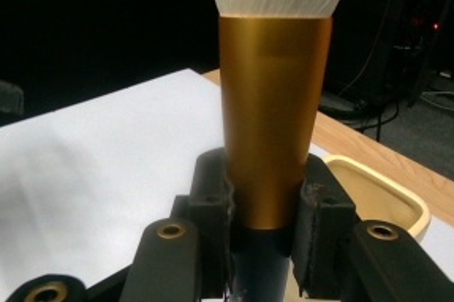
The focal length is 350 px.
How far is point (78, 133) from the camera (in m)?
0.482
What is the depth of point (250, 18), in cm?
6.3
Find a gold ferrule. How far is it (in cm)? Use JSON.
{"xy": [272, 48], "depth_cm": 6.5}
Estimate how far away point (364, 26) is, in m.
1.437
